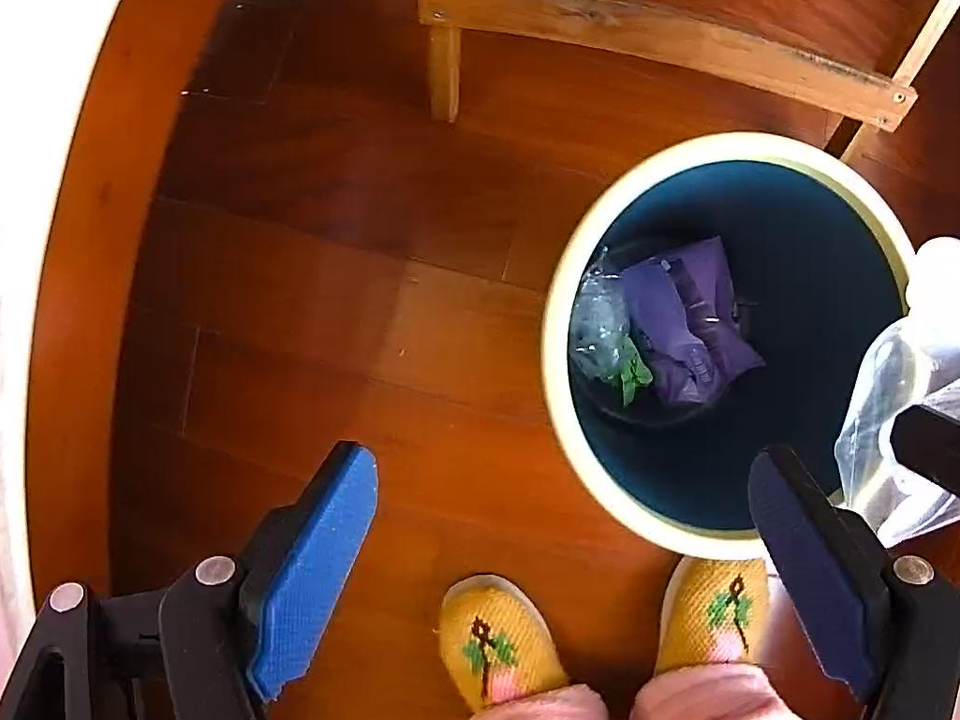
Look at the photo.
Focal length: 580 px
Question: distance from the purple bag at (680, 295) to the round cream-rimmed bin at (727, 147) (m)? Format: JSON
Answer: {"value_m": 0.200}

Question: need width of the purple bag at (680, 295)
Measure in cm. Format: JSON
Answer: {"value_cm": 8.9}

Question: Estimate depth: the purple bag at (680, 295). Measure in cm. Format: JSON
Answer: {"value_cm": 49.6}

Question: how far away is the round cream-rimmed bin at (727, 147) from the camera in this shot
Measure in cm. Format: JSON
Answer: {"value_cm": 31.3}

